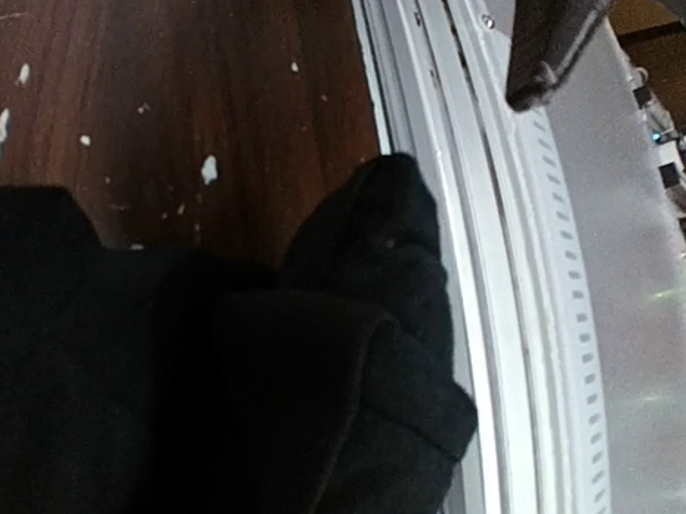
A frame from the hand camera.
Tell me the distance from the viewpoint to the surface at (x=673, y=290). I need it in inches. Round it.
about 18 inches
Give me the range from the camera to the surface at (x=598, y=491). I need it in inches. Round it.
about 9 inches
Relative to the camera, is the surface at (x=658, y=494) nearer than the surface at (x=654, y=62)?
yep
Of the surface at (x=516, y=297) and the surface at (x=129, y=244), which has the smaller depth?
the surface at (x=129, y=244)
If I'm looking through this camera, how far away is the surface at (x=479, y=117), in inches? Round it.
about 9 inches
